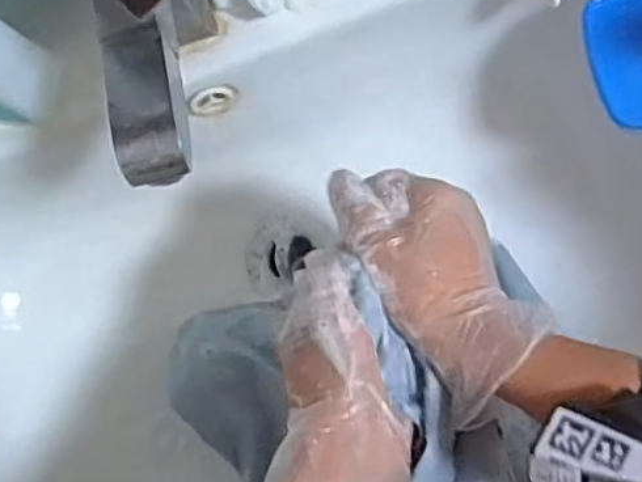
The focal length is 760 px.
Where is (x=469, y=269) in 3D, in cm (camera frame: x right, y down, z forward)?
(7.5, 1.4, 38.0)

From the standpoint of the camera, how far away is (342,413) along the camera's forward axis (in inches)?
13.39

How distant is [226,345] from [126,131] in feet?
0.678

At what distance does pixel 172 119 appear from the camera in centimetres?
35.5

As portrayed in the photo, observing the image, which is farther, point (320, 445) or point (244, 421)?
point (244, 421)

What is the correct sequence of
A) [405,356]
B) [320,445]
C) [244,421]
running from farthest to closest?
1. [244,421]
2. [405,356]
3. [320,445]

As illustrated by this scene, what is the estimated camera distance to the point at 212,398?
51.2 centimetres

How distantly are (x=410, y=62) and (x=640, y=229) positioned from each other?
0.206m

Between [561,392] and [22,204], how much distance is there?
384 mm

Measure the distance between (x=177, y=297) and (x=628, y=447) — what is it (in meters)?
0.376

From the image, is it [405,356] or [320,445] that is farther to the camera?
[405,356]

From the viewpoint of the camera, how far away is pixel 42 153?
1.622 feet

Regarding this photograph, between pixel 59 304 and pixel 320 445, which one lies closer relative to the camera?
pixel 320 445

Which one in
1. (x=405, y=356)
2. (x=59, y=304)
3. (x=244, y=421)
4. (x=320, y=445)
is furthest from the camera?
(x=59, y=304)

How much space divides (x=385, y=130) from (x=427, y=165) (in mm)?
43

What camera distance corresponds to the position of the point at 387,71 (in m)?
0.564

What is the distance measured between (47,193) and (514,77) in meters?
0.337

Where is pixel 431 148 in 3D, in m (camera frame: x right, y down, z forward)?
(0.086, -0.072, 0.580)

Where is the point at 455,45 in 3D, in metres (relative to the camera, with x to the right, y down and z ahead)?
(0.098, -0.144, 0.539)

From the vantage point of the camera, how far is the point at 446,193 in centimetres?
38.5

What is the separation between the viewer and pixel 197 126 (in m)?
0.581

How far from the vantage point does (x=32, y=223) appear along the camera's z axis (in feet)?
1.820

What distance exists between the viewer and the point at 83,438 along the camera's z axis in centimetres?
57.3
